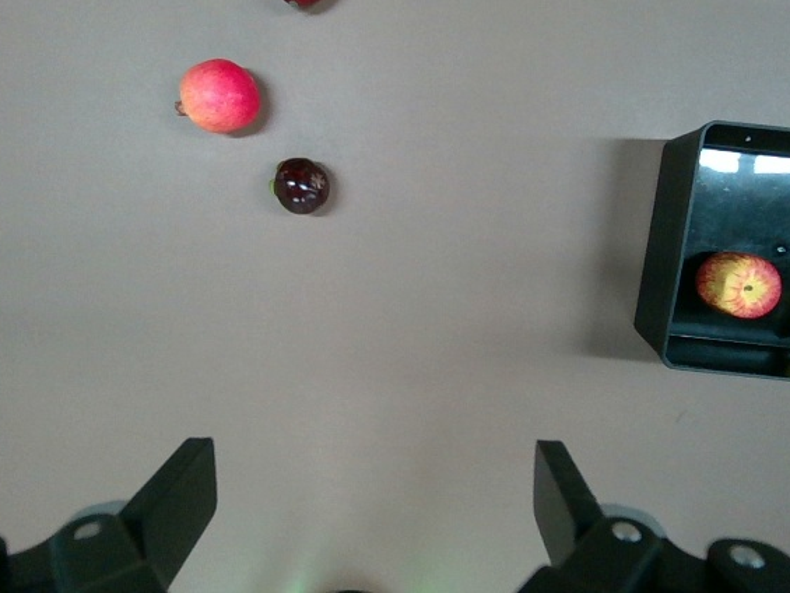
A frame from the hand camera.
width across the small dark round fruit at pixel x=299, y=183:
6 centimetres
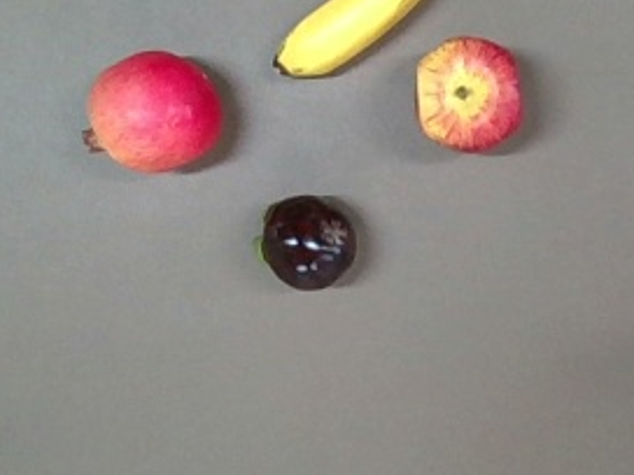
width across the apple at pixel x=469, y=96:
6 centimetres
